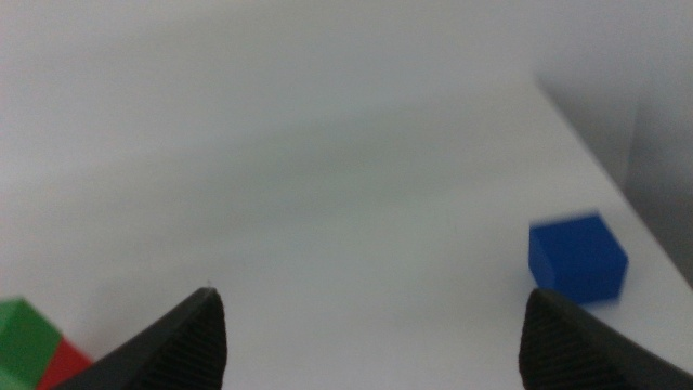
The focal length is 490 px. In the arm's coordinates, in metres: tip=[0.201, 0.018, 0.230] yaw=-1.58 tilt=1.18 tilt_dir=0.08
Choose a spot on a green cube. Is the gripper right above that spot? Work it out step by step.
Green cube: pixel (29, 337)
Where the gripper would land: below the picture
Gap right in the picture: about -0.258 m
Gap up in the picture: about 0.111 m
Picture right, in the arm's axes = (cos(yaw), sin(yaw)) = (cos(-1.58), sin(-1.58)) = (-0.009, -1.000)
Picture up, in the arm's axes = (-sin(yaw), cos(yaw)) = (1.000, -0.009)
Move = gap right * picture right + gap up * picture up = -0.258 * (-0.009, -1.000) + 0.111 * (1.000, -0.009) = (0.113, 0.257) m
Target = tip + move = (0.201, 0.018) + (0.113, 0.257) = (0.314, 0.275) m
Length of the move = sqrt(0.113^2 + 0.257^2) = 0.281 m
Lined up (within 0.02 m)? 0.281 >= 0.02, so no
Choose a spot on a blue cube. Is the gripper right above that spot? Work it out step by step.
Blue cube: pixel (578, 259)
Where the gripper would land: below the picture
Gap right in the picture: about 0.112 m
Gap up in the picture: about 0.144 m
Picture right, in the arm's axes = (cos(yaw), sin(yaw)) = (cos(-1.58), sin(-1.58)) = (-0.009, -1.000)
Picture up, in the arm's axes = (-sin(yaw), cos(yaw)) = (1.000, -0.009)
Move = gap right * picture right + gap up * picture up = 0.112 * (-0.009, -1.000) + 0.144 * (1.000, -0.009) = (0.143, -0.113) m
Target = tip + move = (0.201, 0.018) + (0.143, -0.113) = (0.344, -0.095) m
Length of the move = sqrt(0.143^2 + (-0.113)^2) = 0.182 m
Lined up (within 0.02 m)? 0.182 >= 0.02, so no
